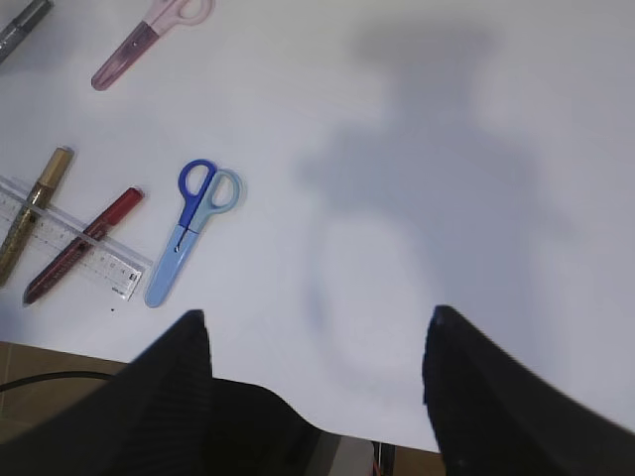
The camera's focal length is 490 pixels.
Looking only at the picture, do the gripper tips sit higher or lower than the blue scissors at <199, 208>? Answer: lower
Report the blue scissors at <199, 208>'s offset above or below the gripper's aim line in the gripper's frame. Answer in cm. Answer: down by 7.7 centimetres
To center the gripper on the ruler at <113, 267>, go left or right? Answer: left
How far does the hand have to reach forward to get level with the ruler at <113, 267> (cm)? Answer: 24.9 centimetres
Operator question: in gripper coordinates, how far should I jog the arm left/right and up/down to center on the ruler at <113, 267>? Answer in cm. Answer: left by 15.8 centimetres, down by 12.6 centimetres
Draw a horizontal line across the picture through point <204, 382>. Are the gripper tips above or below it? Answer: above
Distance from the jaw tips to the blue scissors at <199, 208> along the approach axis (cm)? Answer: 25.3 centimetres
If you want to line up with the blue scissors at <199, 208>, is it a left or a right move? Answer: left
